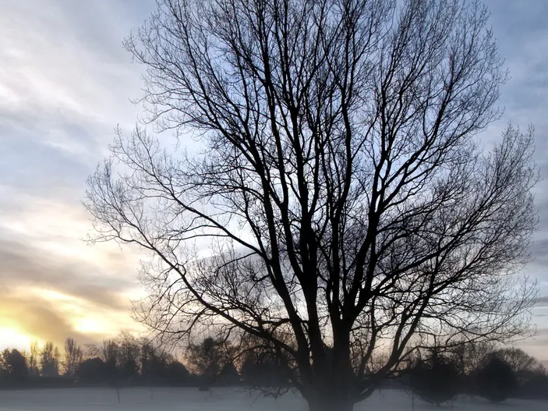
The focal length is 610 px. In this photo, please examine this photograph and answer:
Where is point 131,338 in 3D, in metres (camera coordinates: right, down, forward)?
(-6.68, 6.26, 28.02)

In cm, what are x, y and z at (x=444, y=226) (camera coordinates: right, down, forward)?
(479, 60, 1843)

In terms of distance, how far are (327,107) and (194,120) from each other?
3.76 metres

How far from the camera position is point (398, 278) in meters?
18.0

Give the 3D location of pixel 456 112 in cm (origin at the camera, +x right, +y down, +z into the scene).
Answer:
(512, -265, 1847)

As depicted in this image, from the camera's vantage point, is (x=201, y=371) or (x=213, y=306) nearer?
(x=213, y=306)

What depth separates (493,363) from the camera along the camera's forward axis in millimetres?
62326

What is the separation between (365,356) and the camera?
19.8 meters

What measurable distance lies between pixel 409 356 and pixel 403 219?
188 inches

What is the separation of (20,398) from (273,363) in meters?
60.1

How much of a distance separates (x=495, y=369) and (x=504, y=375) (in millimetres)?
2175

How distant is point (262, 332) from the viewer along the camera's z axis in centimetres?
1787

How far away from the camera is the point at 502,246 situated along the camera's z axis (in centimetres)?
1943

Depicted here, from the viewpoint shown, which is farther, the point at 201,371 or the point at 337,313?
the point at 201,371

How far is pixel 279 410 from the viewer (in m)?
42.8

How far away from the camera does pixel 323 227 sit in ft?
57.5

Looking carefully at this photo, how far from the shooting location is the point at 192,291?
17.7 metres

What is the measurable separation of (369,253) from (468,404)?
5760 centimetres

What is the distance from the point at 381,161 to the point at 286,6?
16.9 ft

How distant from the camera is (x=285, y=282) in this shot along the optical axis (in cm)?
1868
